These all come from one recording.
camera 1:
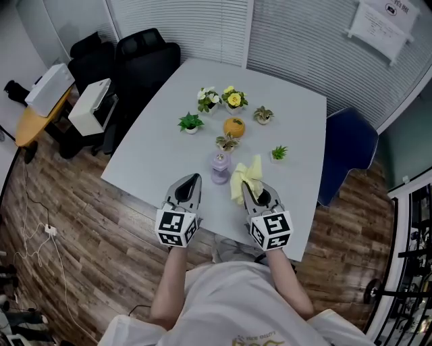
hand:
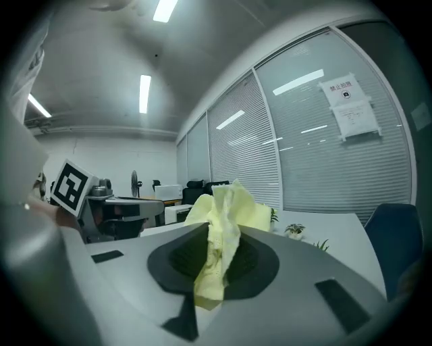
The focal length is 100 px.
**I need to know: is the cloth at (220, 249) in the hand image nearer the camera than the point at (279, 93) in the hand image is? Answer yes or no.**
Yes.

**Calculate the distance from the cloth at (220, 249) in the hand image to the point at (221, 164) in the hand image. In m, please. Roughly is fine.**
1.4 m.

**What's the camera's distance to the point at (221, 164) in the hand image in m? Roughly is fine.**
1.5 m.

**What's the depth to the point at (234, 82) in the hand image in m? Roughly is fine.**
1.2 m.

